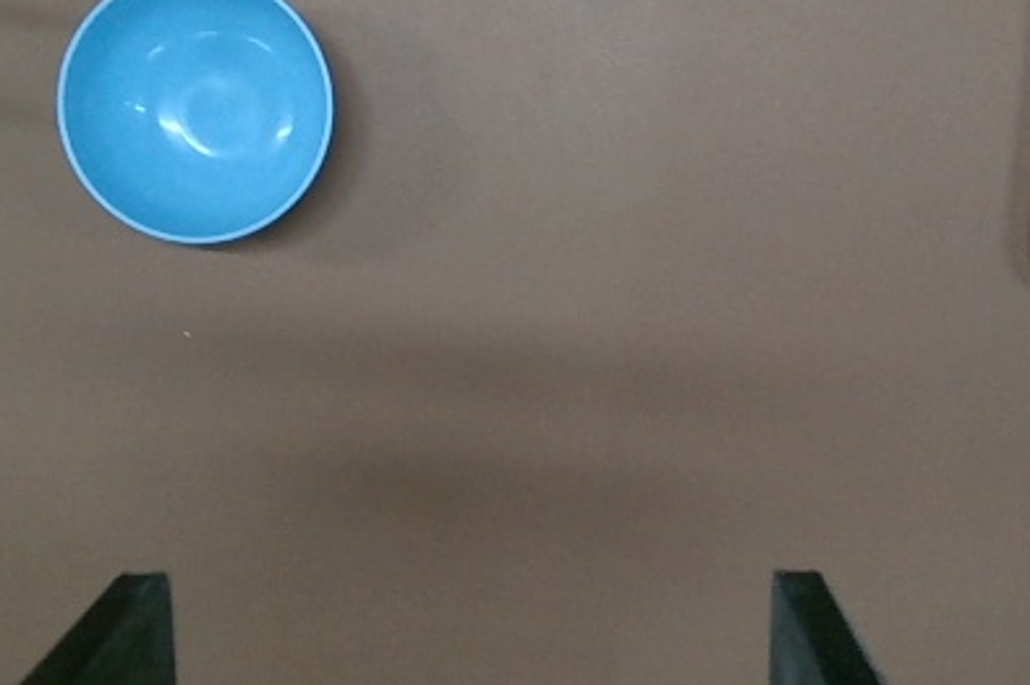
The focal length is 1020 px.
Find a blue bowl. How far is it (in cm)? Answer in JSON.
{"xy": [197, 87], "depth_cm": 52.8}
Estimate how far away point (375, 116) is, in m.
0.547
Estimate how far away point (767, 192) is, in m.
0.553
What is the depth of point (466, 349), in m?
0.555
